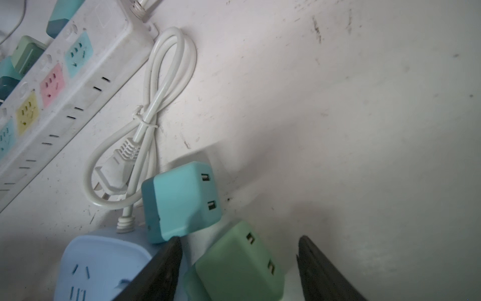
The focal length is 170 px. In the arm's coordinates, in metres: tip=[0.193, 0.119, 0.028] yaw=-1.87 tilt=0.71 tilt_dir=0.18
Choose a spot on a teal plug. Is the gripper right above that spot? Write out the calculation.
Teal plug: pixel (179, 201)
Where the gripper would land: (237, 244)
Error right in the picture ≈ -0.038 m
Error up in the picture ≈ 0.021 m
Picture right, in the arm's axes = (cos(yaw), sin(yaw)) = (cos(-1.87), sin(-1.87)) = (-0.295, -0.956)
Picture up, in the arm's axes = (-sin(yaw), cos(yaw)) = (0.956, -0.295)
Move = error right × picture right + error up × picture up = -0.038 × (-0.295, -0.956) + 0.021 × (0.956, -0.295) = (0.031, 0.030) m
Target = tip + move = (0.193, 0.119) + (0.031, 0.030) = (0.224, 0.149) m
Distance to move = √(0.031² + 0.030²) = 0.043 m
Lined up (within 0.02 m)? 0.043 ≥ 0.02, so no
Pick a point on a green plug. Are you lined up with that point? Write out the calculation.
Green plug: pixel (234, 266)
Where the gripper would land: (237, 244)
Error right in the picture ≈ -0.001 m
Error up in the picture ≈ -0.010 m
Picture right, in the arm's axes = (cos(yaw), sin(yaw)) = (cos(-1.87), sin(-1.87)) = (-0.295, -0.956)
Picture up, in the arm's axes = (-sin(yaw), cos(yaw)) = (0.956, -0.295)
Move = error right × picture right + error up × picture up = -0.001 × (-0.295, -0.956) + (-0.010) × (0.956, -0.295) = (-0.009, 0.004) m
Target = tip + move = (0.193, 0.119) + (-0.009, 0.004) = (0.184, 0.123) m
Distance to move = √((-0.009)² + 0.004²) = 0.010 m
Lined up (within 0.02 m)? 0.010 < 0.02, so yes
